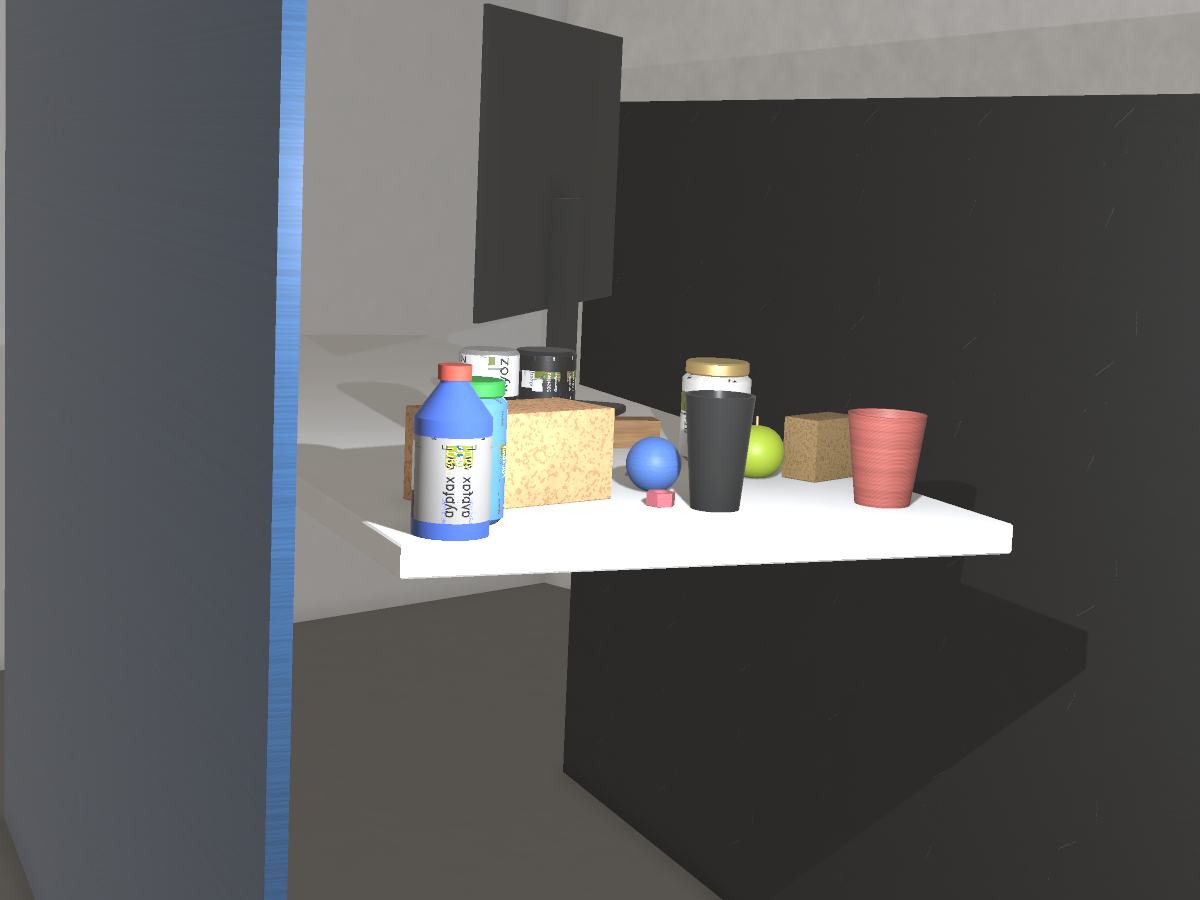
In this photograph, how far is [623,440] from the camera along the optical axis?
2.38 metres

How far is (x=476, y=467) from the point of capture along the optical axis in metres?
1.78

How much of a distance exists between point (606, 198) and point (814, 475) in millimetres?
780

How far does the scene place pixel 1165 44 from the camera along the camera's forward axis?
4.20 m

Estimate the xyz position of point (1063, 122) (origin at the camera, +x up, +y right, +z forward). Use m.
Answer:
(0.387, 0.547, 2.414)

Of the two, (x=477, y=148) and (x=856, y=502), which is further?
(x=477, y=148)

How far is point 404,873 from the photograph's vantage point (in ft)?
11.01

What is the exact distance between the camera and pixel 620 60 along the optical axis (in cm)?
284.9

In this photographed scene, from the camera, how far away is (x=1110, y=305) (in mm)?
2337

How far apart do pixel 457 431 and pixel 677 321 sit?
5.536 ft

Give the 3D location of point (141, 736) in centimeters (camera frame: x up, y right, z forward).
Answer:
(-31.9, -51.1, 227.9)

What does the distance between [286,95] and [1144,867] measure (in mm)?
1318

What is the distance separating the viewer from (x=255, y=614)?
175.5 centimetres

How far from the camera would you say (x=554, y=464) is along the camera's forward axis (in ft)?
6.50

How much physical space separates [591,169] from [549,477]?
872 millimetres

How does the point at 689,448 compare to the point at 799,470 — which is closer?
the point at 689,448

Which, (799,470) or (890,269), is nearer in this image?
(799,470)

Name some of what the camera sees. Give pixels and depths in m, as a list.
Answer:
- ball [653, 464]: 2.054 m
